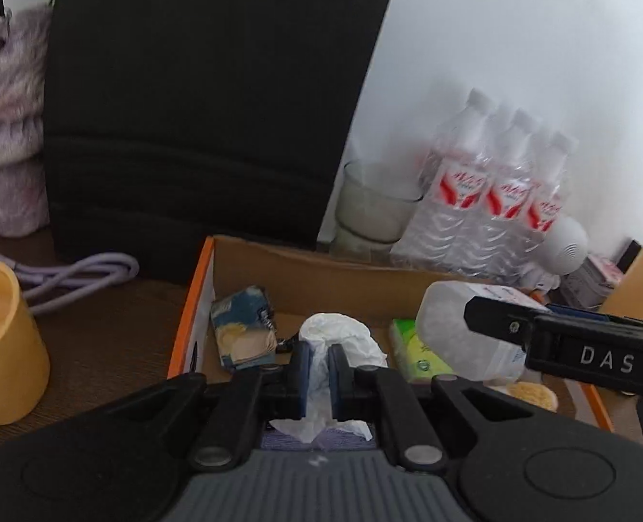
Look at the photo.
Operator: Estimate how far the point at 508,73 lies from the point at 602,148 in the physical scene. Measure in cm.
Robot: The vector from the point at 602,148 to the point at 508,73 has a length of 19.9 centimetres.
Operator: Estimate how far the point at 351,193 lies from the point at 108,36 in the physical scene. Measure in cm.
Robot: The vector from the point at 108,36 to the point at 351,193 has a length of 25.8 centimetres.
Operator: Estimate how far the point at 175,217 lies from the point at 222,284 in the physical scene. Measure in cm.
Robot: The vector from the point at 222,284 to the point at 175,217 has a length of 7.0 centimetres.
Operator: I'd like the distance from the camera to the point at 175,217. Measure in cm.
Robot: The point at 175,217 appears at a camera distance of 28.5 centimetres.
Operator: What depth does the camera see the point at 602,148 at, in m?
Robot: Along the camera's viewing axis, the point at 602,148 is 0.368 metres out.
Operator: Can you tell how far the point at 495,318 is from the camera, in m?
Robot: From the lens, the point at 495,318 is about 0.156 metres away.
